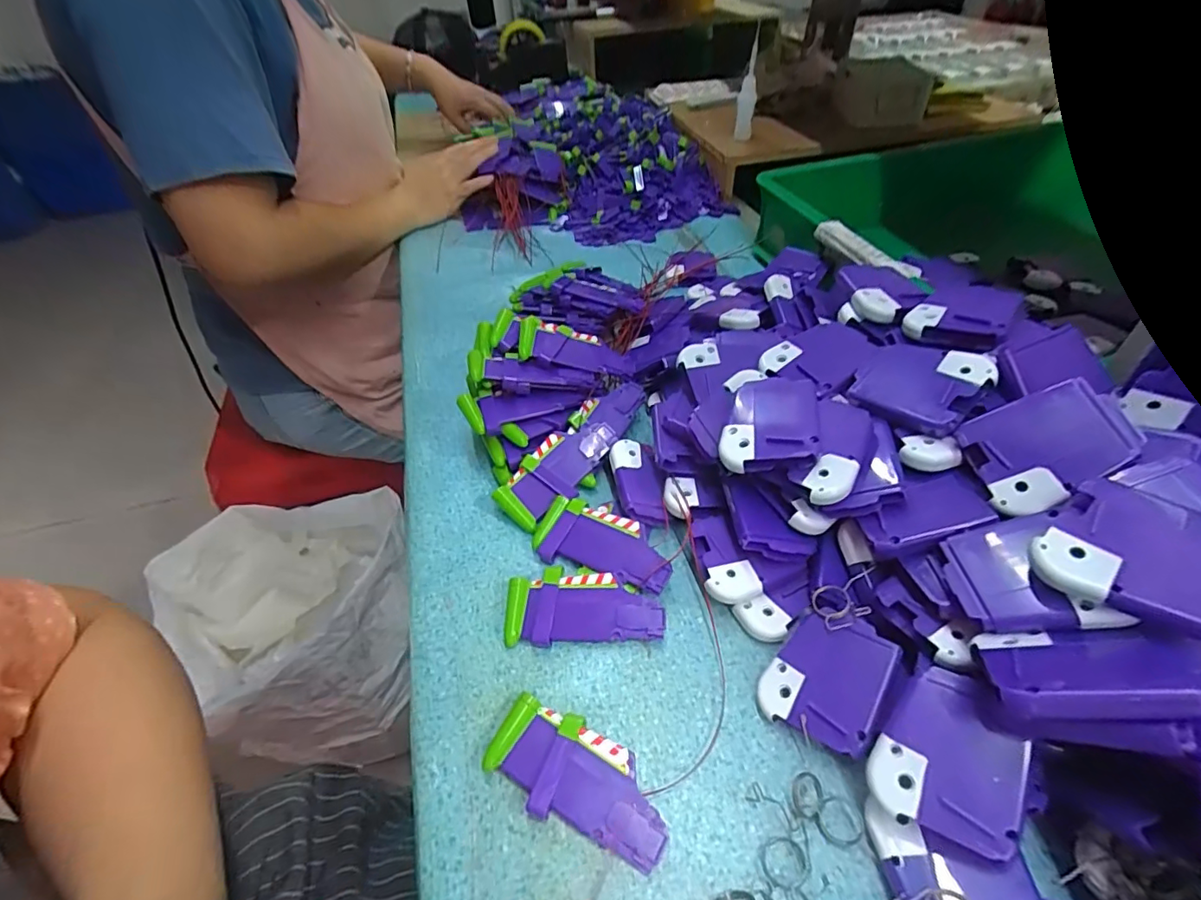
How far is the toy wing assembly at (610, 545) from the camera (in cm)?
33.1
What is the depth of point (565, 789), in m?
0.245
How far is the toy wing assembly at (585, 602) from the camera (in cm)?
30.4
